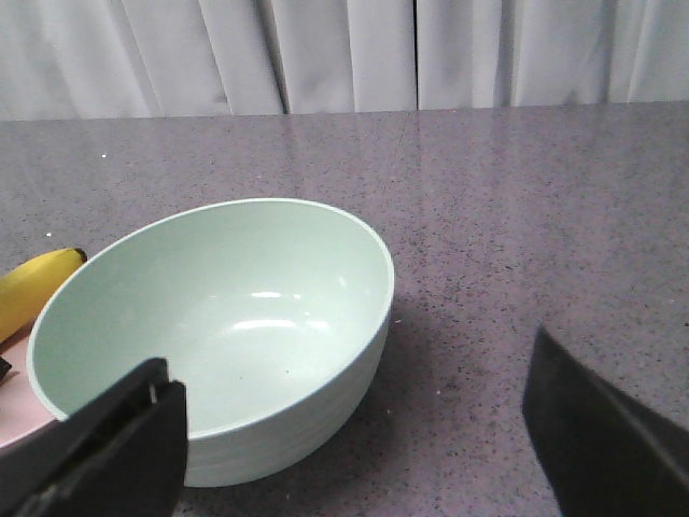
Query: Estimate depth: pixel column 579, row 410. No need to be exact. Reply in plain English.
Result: The depth is 9 cm.
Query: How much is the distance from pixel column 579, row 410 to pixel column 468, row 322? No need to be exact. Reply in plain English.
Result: Looks like 30 cm.
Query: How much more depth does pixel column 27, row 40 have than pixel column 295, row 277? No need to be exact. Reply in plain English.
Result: by 42 cm
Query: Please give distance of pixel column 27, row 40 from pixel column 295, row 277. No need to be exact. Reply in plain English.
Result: Straight line: 70 cm.
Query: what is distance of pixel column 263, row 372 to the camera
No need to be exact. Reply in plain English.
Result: Approximately 36 cm.
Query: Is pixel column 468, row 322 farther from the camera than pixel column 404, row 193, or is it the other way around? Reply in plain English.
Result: The more distant is pixel column 404, row 193.
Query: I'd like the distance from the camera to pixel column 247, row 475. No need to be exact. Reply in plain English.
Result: The camera is 25 cm from pixel column 247, row 475.
